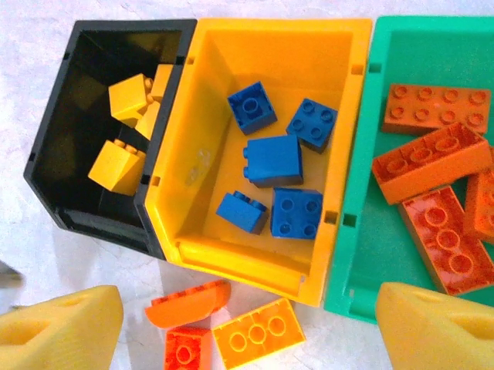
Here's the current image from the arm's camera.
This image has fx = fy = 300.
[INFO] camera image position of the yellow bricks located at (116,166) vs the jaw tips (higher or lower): higher
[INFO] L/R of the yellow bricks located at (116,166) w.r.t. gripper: left
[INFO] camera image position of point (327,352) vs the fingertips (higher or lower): lower
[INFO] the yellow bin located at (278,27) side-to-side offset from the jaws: right 0.8in
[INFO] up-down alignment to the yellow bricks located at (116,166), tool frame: down 1.2in
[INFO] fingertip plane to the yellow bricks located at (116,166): 7.1in
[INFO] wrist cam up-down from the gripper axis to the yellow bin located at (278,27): up 3.1in
